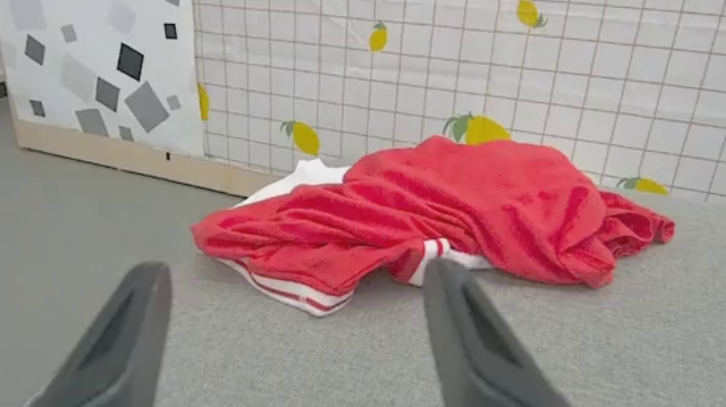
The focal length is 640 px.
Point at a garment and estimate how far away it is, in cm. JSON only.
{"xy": [493, 201], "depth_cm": 39.3}
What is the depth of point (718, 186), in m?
0.916
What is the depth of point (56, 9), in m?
1.337
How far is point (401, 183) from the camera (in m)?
0.431
